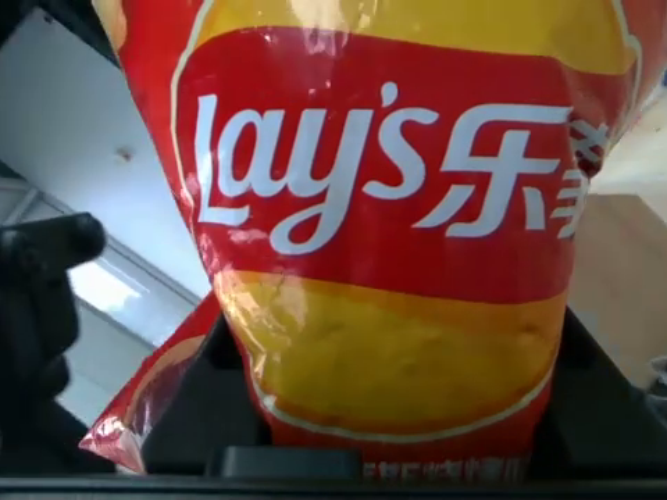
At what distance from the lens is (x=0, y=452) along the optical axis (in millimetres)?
207

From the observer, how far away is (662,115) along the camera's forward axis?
39.1 cm

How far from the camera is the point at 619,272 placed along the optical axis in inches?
47.46

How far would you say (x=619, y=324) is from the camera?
1.232 meters

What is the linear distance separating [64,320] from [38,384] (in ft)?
0.103

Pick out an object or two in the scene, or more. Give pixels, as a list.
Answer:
- red chip bag (381, 250)

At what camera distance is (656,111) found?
0.404 meters

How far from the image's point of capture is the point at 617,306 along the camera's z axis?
1.222 m

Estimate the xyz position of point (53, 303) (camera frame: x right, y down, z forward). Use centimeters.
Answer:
(-13.5, 2.6, 22.7)

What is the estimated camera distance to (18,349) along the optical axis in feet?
0.684

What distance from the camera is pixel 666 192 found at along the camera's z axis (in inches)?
14.04

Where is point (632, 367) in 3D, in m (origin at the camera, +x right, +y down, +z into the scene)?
(0.845, 0.332, 1.256)
